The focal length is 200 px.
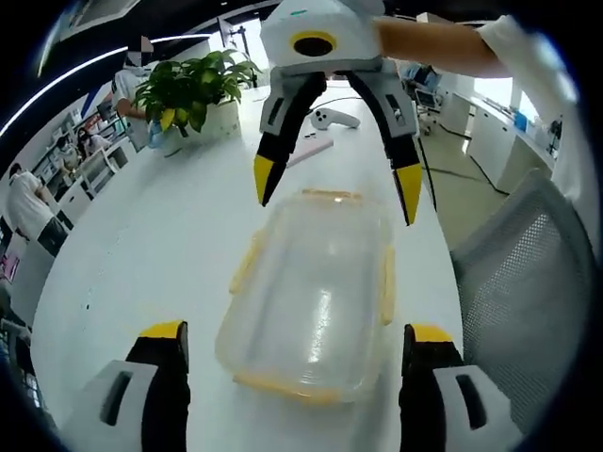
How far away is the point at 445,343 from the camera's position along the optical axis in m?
0.063

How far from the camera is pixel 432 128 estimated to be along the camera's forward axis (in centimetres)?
244.2

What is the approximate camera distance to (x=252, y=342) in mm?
172

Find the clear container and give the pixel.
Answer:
(311, 306)

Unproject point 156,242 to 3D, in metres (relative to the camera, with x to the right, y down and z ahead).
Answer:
(-0.246, 0.017, 0.282)

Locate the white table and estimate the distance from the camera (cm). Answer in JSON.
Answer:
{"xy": [141, 245], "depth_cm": 28.3}

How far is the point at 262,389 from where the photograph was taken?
14.0 centimetres

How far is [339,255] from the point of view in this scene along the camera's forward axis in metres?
0.231

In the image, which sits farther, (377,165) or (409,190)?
(377,165)

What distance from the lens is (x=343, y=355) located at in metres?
0.155

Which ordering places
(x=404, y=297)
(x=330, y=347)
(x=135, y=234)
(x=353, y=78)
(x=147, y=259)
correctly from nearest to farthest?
(x=353, y=78) < (x=330, y=347) < (x=404, y=297) < (x=147, y=259) < (x=135, y=234)

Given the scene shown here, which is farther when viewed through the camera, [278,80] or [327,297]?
[327,297]

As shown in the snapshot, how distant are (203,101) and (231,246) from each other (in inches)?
17.38

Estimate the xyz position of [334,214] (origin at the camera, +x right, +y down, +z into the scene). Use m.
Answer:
(0.048, -0.025, 0.275)

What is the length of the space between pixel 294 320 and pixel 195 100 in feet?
1.812

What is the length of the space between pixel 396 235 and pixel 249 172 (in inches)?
11.42

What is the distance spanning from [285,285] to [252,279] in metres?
0.039

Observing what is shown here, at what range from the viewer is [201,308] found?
0.661ft

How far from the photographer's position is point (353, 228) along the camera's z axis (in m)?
0.254
